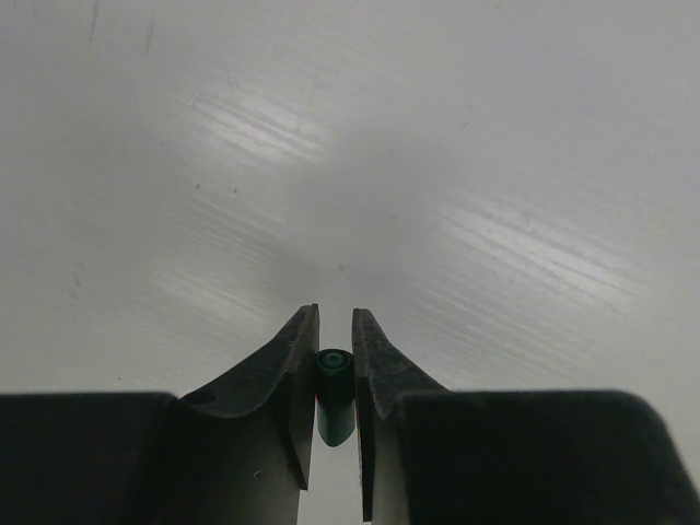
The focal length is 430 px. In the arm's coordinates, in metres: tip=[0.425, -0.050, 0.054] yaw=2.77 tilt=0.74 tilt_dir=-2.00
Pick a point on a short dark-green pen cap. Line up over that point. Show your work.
Short dark-green pen cap: at (335, 394)
Spot straight below the gripper: (335, 291)
Error right in the picture: about -0.001 m
Error up in the picture: about -0.015 m
Picture right, in the arm's axes = (cos(yaw), sin(yaw)) = (cos(2.77), sin(2.77)) = (-0.932, 0.363)
Picture up, in the arm's axes = (-sin(yaw), cos(yaw)) = (-0.363, -0.932)
Move = error right * picture right + error up * picture up = -0.001 * (-0.932, 0.363) + (-0.015) * (-0.363, -0.932) = (0.006, 0.014) m
Target = tip + move = (0.425, -0.050) + (0.006, 0.014) = (0.431, -0.036) m
Distance to move = sqrt(0.006^2 + 0.014^2) = 0.015 m
Lined up before moving (within 0.02 m)? 0.015 < 0.02, so yes
